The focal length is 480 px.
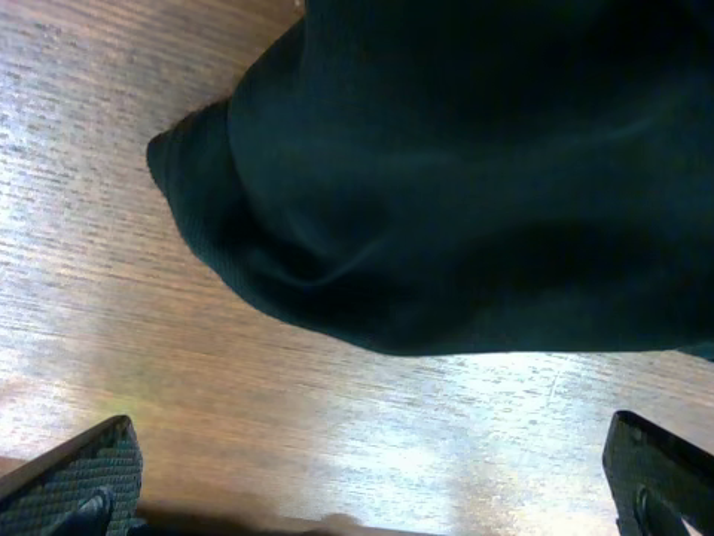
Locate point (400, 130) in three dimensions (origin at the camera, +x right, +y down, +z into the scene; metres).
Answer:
(0.010, -0.032, 0.112)

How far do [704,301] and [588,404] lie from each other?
2.54 inches

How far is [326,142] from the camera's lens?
11.4cm

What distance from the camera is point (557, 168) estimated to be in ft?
0.397

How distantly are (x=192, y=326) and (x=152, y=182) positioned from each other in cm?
5.1

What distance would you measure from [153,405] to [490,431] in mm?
131

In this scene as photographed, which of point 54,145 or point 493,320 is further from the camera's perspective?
point 493,320

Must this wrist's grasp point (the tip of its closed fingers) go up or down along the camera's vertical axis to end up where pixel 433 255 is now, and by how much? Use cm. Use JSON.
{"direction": "up", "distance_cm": 3.8}

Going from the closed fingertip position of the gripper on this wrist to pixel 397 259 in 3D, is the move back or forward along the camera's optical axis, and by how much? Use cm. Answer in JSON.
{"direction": "forward", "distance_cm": 4.1}

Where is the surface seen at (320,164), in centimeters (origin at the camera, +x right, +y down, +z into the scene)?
(-0.9, -2.5, 11.7)

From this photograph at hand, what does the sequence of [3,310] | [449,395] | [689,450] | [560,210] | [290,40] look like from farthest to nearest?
[449,395]
[3,310]
[560,210]
[290,40]
[689,450]

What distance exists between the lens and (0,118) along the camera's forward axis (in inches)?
4.69

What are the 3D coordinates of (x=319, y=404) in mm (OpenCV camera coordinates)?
(-14, 51, 183)

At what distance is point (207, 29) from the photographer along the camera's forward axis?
0.353 feet

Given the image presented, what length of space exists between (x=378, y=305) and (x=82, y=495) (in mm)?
86

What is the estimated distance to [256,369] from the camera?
0.172 m

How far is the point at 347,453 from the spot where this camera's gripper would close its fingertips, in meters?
0.115

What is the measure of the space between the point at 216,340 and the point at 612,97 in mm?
135

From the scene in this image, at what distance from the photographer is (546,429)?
0.195 metres

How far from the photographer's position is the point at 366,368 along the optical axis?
0.172 meters

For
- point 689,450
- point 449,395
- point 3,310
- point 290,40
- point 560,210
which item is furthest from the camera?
point 449,395

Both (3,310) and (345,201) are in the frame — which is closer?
(345,201)

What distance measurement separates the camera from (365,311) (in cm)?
14.4

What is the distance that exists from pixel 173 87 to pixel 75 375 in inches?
4.46

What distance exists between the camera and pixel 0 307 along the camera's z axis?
15.4cm

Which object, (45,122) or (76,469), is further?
(45,122)

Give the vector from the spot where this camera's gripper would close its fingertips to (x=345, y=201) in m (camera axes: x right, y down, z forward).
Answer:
(-0.006, -0.051, 0.028)
